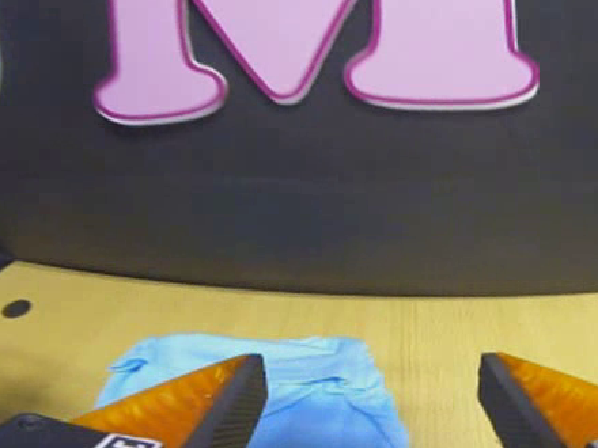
Input: What distance is point <552, 326> from the camera at?
Output: That's 16.9 inches.
Input: So how far away from us is point <593, 7> in this picture?
Output: Around 8.4 inches.
Input: Please identify which of point <359, 264> and point <492, 212> is nearest the camera.
Output: Point <492, 212>, by the look of it.
Input: Can you tell me whether point <48, 231> or point <344, 211> is closer to the camera?
Output: The nearer one is point <344, 211>.
Input: Say how far the shirt at <326, 414> is from the black cloth wall at <366, 196>.
Output: About 9.8 inches, straight-line.
